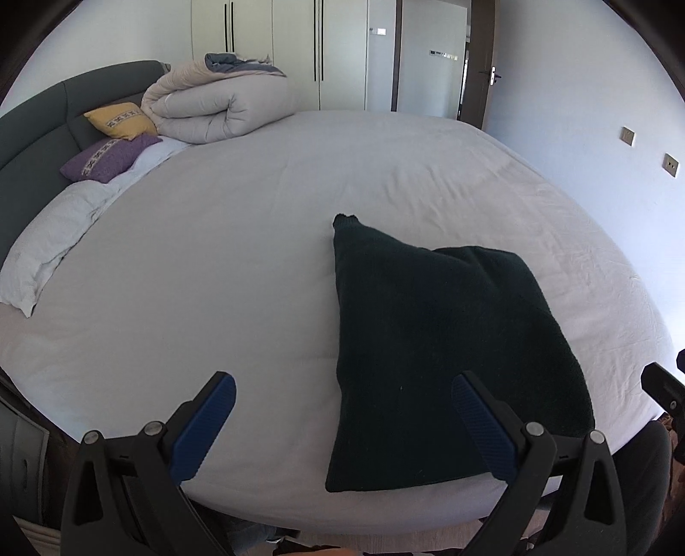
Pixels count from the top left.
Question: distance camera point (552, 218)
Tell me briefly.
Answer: In camera coordinates, point (552, 218) has a depth of 444 mm.

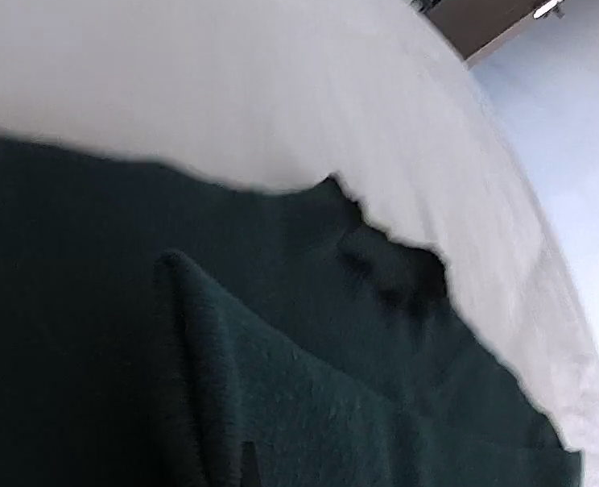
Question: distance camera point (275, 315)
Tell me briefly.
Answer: In camera coordinates, point (275, 315) has a depth of 195 mm.

